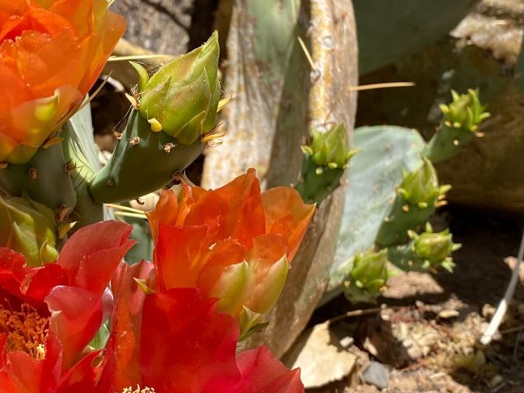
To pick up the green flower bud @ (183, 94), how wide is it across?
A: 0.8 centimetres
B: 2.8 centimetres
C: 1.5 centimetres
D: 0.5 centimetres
B
